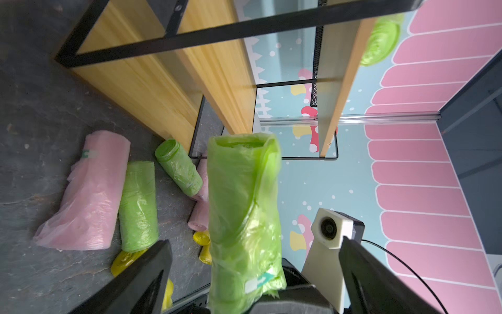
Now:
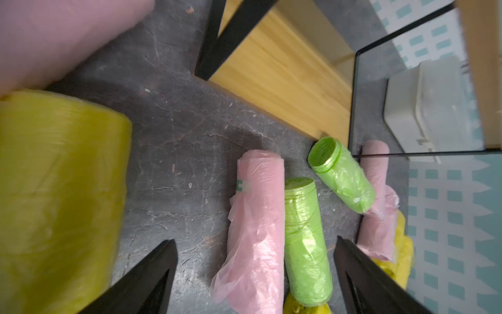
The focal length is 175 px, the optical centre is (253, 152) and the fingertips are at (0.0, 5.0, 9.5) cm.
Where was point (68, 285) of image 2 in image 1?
out of view
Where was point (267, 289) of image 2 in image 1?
[99, 225]
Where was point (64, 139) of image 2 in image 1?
out of view
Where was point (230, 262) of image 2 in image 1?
[64, 211]
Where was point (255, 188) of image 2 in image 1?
[101, 155]
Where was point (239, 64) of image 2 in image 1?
[103, 67]
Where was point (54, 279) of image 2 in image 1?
out of view
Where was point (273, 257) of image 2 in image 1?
[109, 204]
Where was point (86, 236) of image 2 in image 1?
out of view
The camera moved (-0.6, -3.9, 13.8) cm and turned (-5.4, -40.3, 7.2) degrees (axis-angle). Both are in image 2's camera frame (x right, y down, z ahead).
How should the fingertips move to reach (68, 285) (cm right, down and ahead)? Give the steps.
Same point in image 1: out of view, so can't triangulate
Depth ≈ 8.8 cm
Right of the camera ≈ -9.3 cm
Down from the camera ≈ 6.3 cm
Offset = (right, down, depth) - fingertips = (-9.3, 6.3, 8.8) - (0.0, 5.0, 9.5) = (-9.3, 1.3, -0.7) cm
Would the fingertips close on that exact spot? no
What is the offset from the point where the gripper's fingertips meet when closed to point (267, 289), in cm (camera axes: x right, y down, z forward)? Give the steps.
Same point in image 1: (99, 225)
Lens distortion: small
With the camera's turn undone = (99, 225) rotated by (5.4, 40.3, -7.2) degrees = (257, 198)
Disparity in y = 198 - 289 = -91 px
Pixels from centre = 198 - 152 = 46 px
Depth = (focal length × move down - pixels from centre × move ahead) / disparity = (175 × (-3.9) - 46 × 13.8) / (-91) = (-682.5 - 634.8) / (-91) = -1317.3 / (-91) = 14.5 cm
Right of the camera ≈ 1.2 cm
Down from the camera ≈ 10.6 cm
Offset = (right, down, depth) - fingertips = (1.2, 10.6, 14.5) - (0.0, 5.0, 9.5) = (1.2, 5.6, 5.0) cm
Would the fingertips close on that exact spot? no
